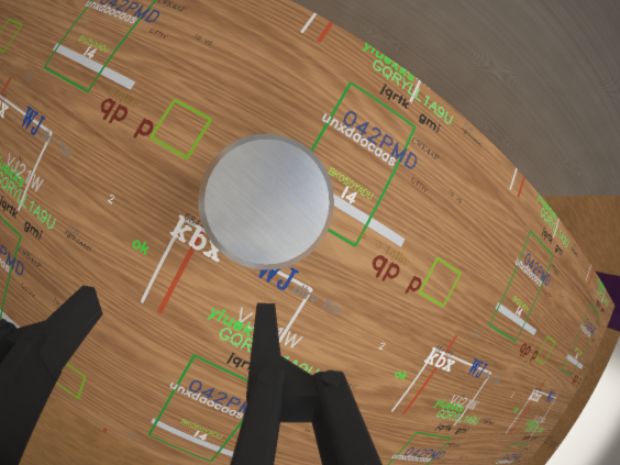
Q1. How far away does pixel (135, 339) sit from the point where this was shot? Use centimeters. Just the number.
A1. 24.8

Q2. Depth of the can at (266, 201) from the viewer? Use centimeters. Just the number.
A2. 15.4

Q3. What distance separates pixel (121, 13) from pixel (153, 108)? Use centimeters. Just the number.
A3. 12.9

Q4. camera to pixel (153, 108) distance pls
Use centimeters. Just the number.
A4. 23.2

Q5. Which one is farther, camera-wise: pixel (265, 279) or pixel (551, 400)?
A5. pixel (551, 400)

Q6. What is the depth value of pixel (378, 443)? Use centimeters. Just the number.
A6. 31.9

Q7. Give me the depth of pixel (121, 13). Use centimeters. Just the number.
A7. 21.0

